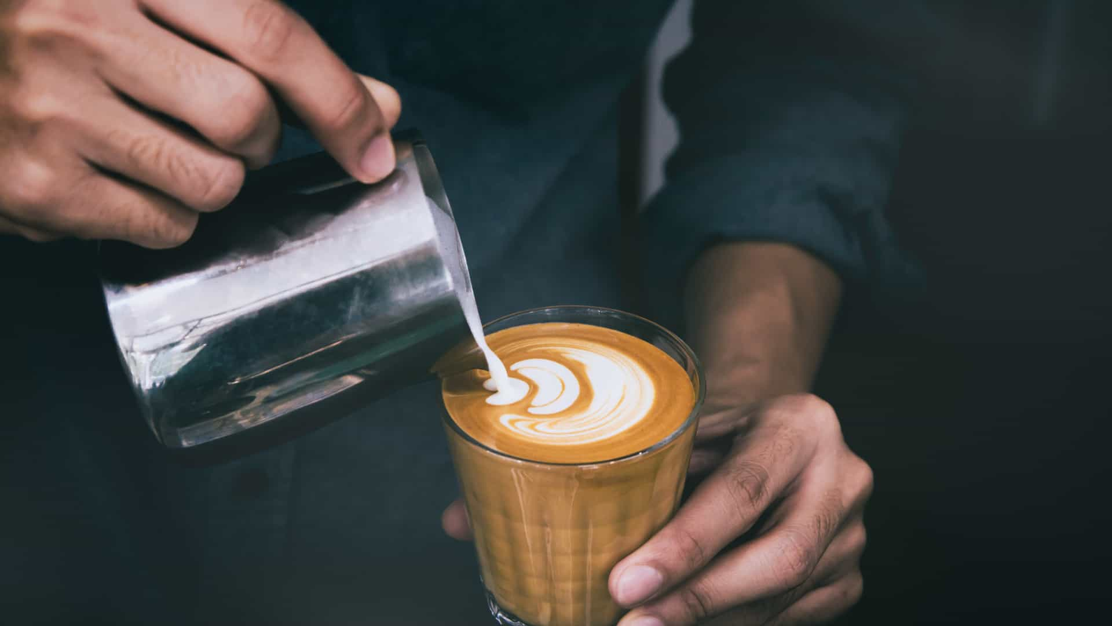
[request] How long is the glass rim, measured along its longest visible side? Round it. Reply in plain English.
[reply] About 8 centimetres, I think.
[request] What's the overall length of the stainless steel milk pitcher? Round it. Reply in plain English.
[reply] About 10 centimetres.
